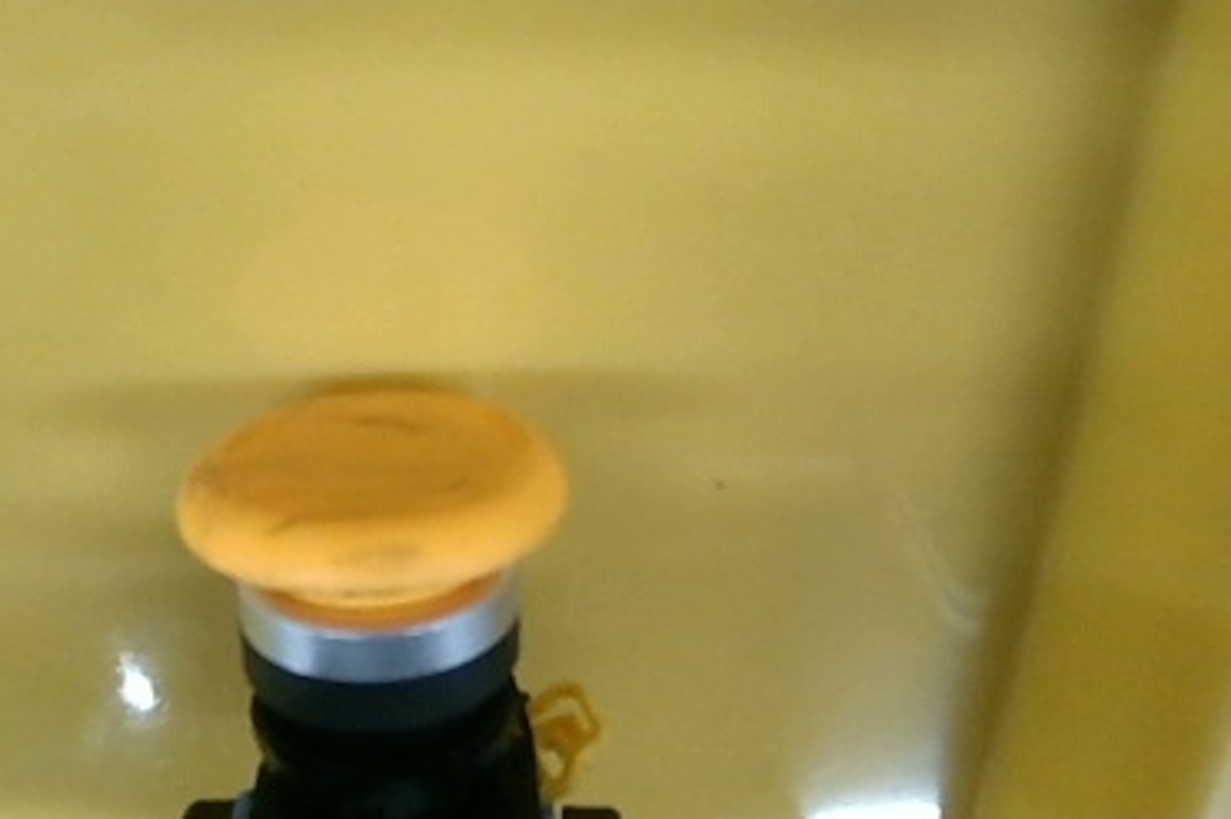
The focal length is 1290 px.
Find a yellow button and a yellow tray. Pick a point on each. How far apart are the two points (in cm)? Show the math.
Yellow button: at (360, 501), depth ≈ 12.5 cm
Yellow tray: at (936, 74), depth ≈ 13.4 cm
Gap across the image ≈ 7.3 cm
Depth gap = 13.4 - 12.5 = 0.9 cm
Straight-line distance = √(gap across the image² + depth gap²) = √(7.3² + 0.9²) = 7.4 cm
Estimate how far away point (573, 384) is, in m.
0.151
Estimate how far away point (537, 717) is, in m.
0.165
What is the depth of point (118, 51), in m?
0.128
